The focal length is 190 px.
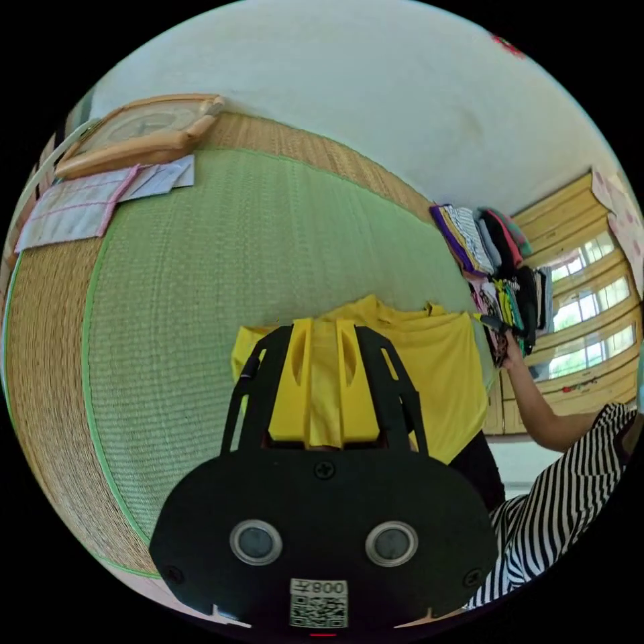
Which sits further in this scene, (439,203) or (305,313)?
(439,203)

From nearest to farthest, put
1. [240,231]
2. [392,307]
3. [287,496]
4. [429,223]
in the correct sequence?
[287,496], [240,231], [392,307], [429,223]

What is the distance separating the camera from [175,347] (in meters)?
0.18

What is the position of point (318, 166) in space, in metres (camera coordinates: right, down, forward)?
(-0.019, -0.460, 0.422)

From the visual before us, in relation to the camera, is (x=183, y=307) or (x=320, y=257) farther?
(x=320, y=257)

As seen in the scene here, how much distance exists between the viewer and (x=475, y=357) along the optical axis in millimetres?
550

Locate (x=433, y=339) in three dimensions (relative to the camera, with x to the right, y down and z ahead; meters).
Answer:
(0.272, 0.026, 0.432)

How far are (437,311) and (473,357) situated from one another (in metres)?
0.25

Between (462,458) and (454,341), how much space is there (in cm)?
38.0

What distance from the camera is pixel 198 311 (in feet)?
0.69

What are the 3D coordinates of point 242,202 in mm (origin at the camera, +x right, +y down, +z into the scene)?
(-149, -226, 277)

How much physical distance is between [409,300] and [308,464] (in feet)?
1.52

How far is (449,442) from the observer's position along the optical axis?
0.38 metres

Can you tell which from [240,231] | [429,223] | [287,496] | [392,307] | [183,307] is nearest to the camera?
[287,496]

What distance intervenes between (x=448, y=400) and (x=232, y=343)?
19.73 inches

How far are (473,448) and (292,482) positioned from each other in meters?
0.72

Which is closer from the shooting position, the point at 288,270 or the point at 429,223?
the point at 288,270

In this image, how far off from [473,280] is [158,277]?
1.22m

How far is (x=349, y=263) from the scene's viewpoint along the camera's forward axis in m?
0.37

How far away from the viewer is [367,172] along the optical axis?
56.5cm

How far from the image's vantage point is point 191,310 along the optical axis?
0.672 ft

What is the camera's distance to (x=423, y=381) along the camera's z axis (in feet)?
1.22

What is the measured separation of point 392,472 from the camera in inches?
1.79
